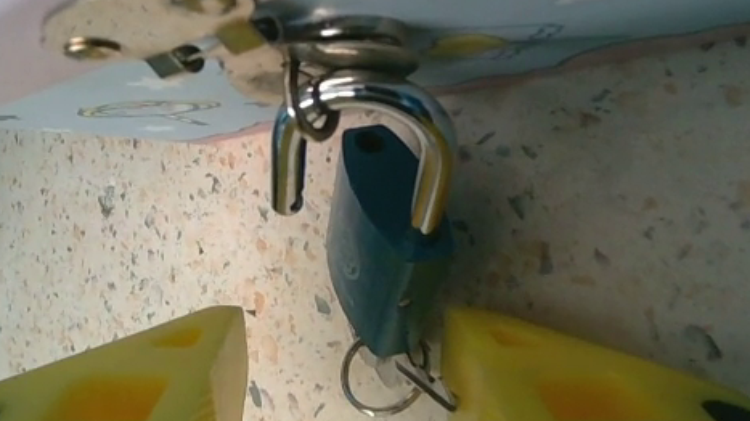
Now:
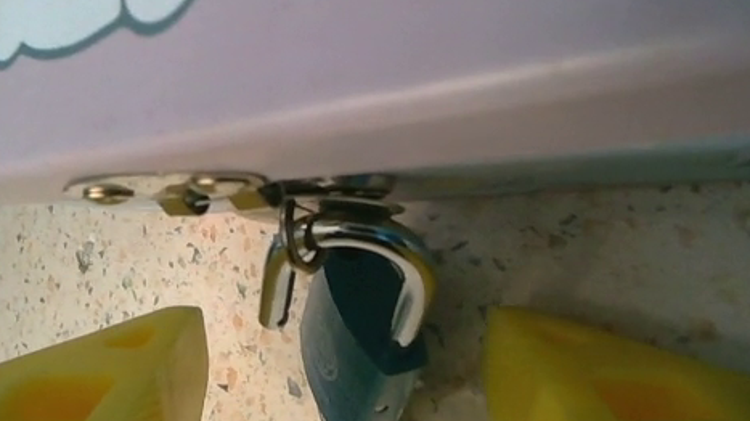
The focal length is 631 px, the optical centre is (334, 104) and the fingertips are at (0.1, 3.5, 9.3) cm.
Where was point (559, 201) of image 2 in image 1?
[591, 76]
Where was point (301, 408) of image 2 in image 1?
[330, 325]
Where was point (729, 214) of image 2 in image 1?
out of view
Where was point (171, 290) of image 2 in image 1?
[193, 222]
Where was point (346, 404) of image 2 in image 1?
[370, 302]
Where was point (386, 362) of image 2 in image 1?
[408, 249]
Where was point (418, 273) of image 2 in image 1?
[436, 143]
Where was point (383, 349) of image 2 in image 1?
[404, 236]
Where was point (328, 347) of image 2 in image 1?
[350, 243]
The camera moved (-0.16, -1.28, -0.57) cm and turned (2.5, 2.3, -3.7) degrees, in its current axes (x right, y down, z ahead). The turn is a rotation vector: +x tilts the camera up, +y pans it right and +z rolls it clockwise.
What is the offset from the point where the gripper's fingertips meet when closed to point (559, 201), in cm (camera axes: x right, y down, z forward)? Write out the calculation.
Match in image 1: (591, 76)
Lens distortion: small
Corrected for the turn = (591, 76) rotated by (-2.5, -2.3, 3.7) degrees = (562, 119)
Disparity in y = 119 - 201 = -82 px
Pixels from centre = 119 - 104 = 15 px
Depth = (focal length * move down - pixels from centre * move ahead) / disparity = (631 * (-1.28) - 15 * (-0.57)) / (-82) = (-807.68 - (-8.55)) / (-82) = -799.13 / (-82) = 9.7 cm
Right of the camera = (x - centre x) * depth / focal length = (559 - 334) * 9.7 / 631 = 3.5 cm
Down from the camera = (y - centre y) * depth / focal length = (201 - 104) * 9.7 / 631 = 1.5 cm
Offset = (right, down, depth) - fingertips = (3.5, 1.5, 9.7) - (0.1, 3.5, 9.3) = (3.4, -2.0, 0.4) cm
Would closing now pinch that exact spot? maybe
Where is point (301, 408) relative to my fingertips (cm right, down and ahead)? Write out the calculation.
Match in image 1: (330, 325)
Lens distortion: small
Corrected for the turn = (330, 325) rotated by (-2.5, -2.3, 3.7) degrees = (289, 355)
Disparity in y = 355 - 408 = -53 px
Pixels from centre = 355 - 104 = 251 px
Depth = (focal length * move down - pixels from centre * move ahead) / disparity = (631 * (-1.28) - 251 * (-0.57)) / (-53) = (-807.68 - (-143.07)) / (-53) = -664.61 / (-53) = 12.5 cm
Right of the camera = (x - centre x) * depth / focal length = (301 - 334) * 12.5 / 631 = -0.7 cm
Down from the camera = (y - centre y) * depth / focal length = (408 - 104) * 12.5 / 631 = 6.0 cm
Offset = (right, down, depth) - fingertips = (-0.7, 6.0, 12.5) - (0.1, 3.5, 9.3) = (-0.8, 2.5, 3.2) cm
Would closing now pinch that exact spot? no
